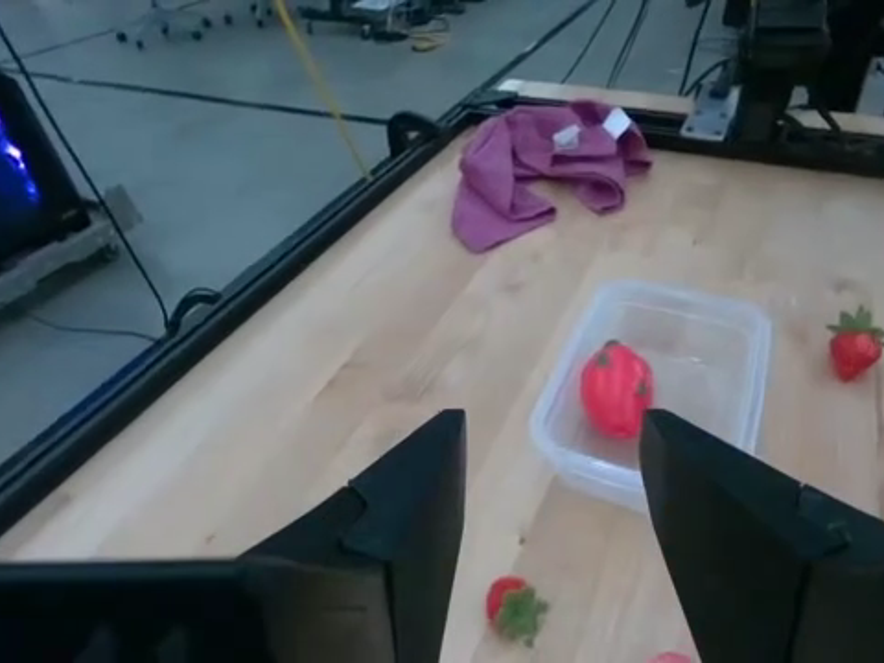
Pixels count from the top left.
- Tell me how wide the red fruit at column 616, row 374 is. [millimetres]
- I'd estimate 45 mm.
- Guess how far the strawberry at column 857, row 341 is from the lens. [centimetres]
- It's roughly 41 cm from the lens.
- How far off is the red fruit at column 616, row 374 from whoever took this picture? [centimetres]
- Close to 37 cm.
